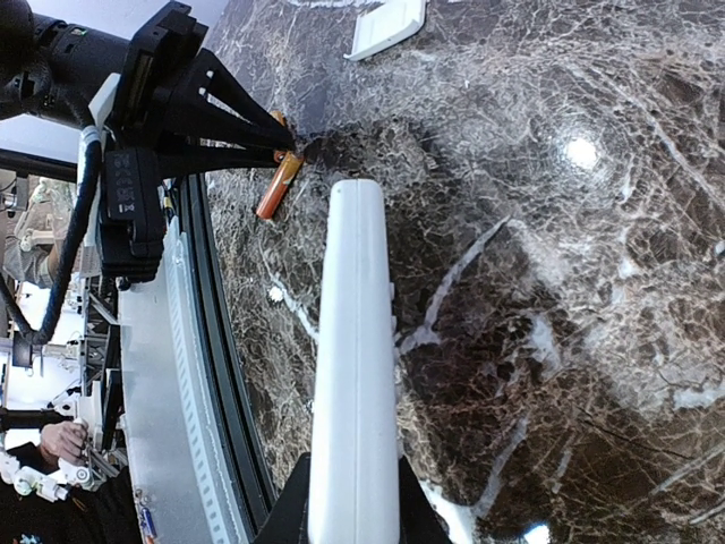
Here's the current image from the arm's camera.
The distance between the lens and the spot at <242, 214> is 10.6 inches.
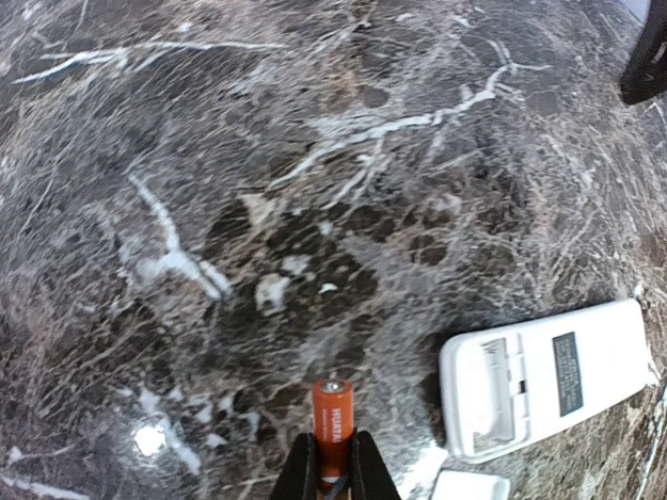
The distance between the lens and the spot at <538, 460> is 5.5 inches.
